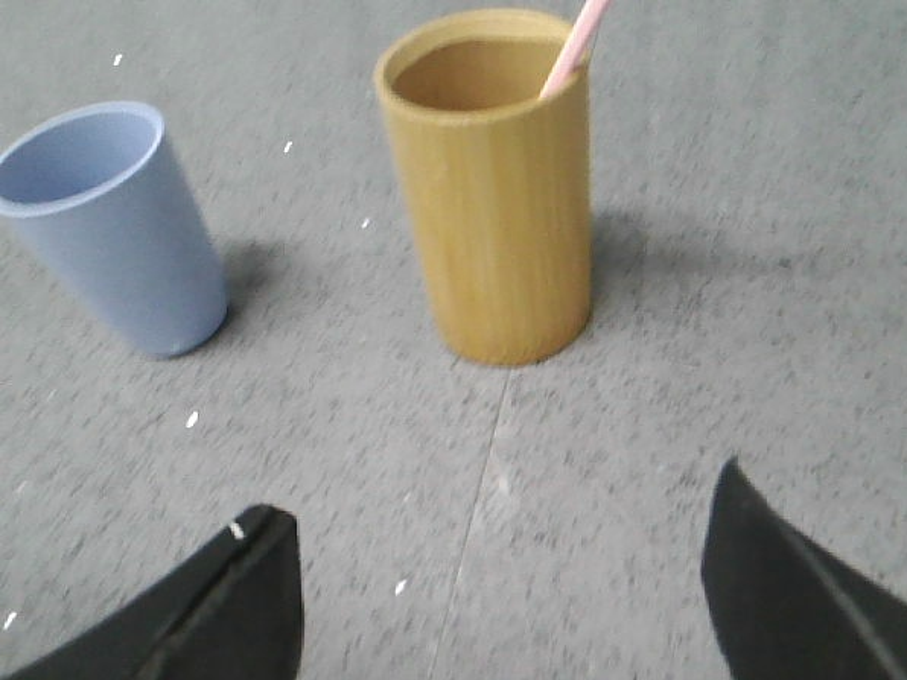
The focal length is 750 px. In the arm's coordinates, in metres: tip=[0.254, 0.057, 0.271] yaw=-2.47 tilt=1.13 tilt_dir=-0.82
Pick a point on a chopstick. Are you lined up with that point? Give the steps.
Chopstick: pixel (579, 43)
Spot straight below the gripper: below the picture
Gap right in the picture ≈ 0.028 m
Gap up in the picture ≈ 0.196 m
Picture right, in the arm's axes = (cos(yaw), sin(yaw)) = (cos(-2.47), sin(-2.47)) = (-0.783, -0.622)
Picture up, in the arm's axes = (-sin(yaw), cos(yaw)) = (0.622, -0.783)
Move = gap right × picture right + gap up × picture up = 0.028 × (-0.783, -0.622) + 0.196 × (0.622, -0.783) = (0.100, -0.171) m
Target = tip + move = (0.254, 0.057) + (0.100, -0.171) = (0.354, -0.114) m
Length of the move = √(0.100² + (-0.171)²) = 0.198 m
Lined up (within 0.02 m)? 0.198 ≥ 0.02, so no
